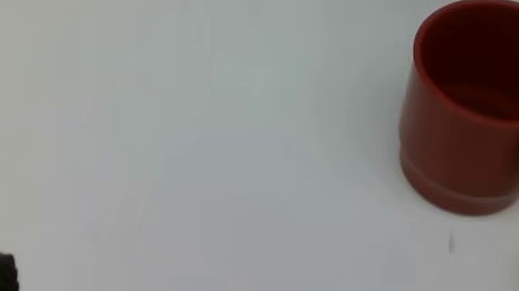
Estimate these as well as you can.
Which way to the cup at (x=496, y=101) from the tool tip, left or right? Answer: right
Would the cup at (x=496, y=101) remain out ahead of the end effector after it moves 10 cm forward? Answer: Yes
